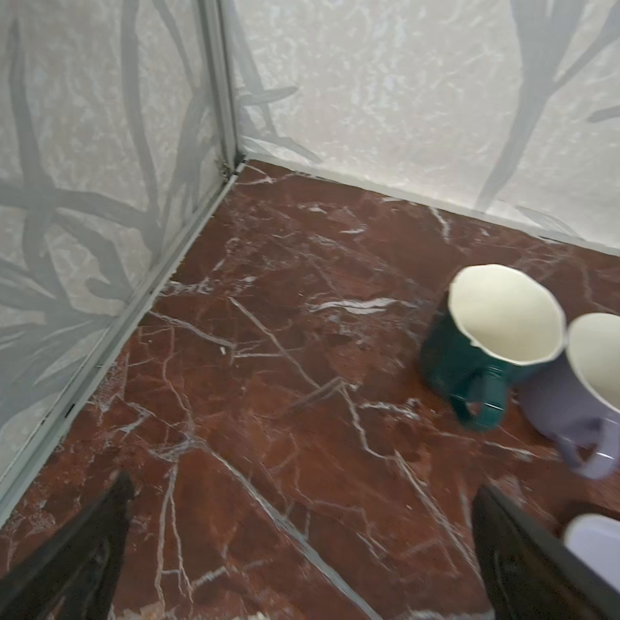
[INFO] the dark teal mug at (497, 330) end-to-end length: 0.12 m
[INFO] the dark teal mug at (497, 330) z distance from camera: 0.30 m
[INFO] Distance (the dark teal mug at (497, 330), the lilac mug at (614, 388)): 0.12 m
